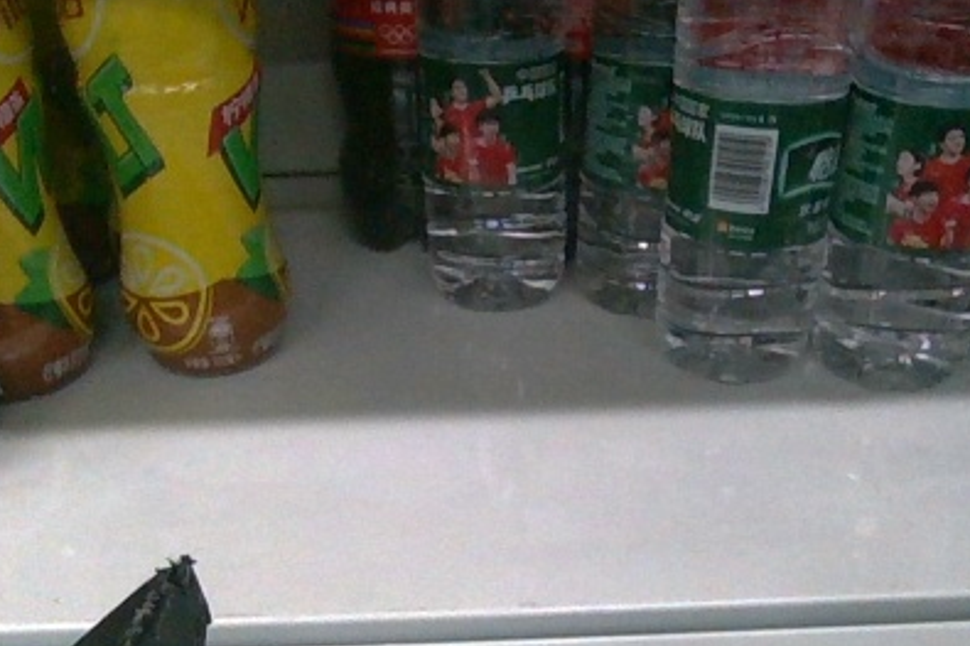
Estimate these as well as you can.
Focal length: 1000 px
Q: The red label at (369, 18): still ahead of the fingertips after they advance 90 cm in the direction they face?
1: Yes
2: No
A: 2: No
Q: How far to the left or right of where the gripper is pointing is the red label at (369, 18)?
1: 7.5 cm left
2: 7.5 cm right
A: 1: 7.5 cm left
